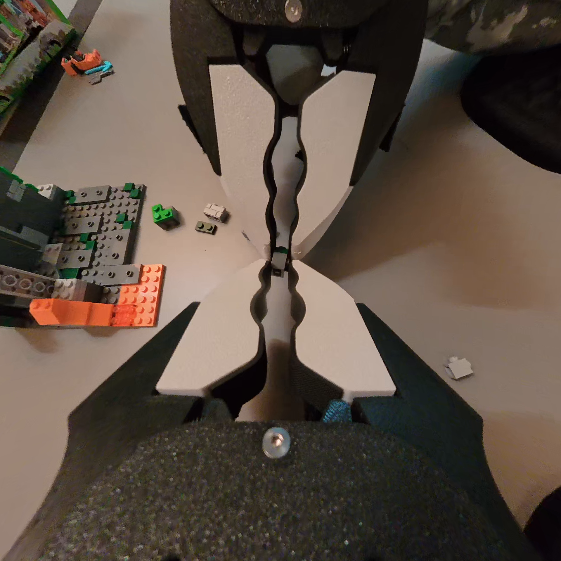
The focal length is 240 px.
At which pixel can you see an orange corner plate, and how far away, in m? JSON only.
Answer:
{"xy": [142, 291], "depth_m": 0.180}

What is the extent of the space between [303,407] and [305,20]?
17.8 cm

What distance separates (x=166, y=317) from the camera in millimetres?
176

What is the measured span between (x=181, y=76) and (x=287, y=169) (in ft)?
0.370

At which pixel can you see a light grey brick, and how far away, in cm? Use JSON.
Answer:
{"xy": [216, 211], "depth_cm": 18.7}

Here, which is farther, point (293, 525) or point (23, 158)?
point (23, 158)

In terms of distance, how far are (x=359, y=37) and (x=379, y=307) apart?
0.131 m

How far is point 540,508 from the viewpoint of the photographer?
0.113 metres

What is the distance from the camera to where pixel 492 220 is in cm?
15.8

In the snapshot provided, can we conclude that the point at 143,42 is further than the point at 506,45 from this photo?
Yes

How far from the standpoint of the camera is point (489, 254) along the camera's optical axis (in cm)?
15.2

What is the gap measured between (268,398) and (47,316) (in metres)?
0.153

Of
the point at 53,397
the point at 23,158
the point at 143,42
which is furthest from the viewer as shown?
the point at 143,42

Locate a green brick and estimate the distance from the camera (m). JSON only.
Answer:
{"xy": [165, 214], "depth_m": 0.188}

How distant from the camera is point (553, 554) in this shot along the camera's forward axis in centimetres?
10.1

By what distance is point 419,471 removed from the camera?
45 millimetres

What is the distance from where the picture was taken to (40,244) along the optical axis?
20.2 cm

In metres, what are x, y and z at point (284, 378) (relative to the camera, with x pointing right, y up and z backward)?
(0.003, -0.063, -0.150)

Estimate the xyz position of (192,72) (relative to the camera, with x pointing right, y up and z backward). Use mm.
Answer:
(-35, 83, -94)

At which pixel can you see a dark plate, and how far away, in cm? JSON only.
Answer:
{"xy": [205, 227], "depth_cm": 18.8}

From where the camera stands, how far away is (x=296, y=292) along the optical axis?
0.102 meters
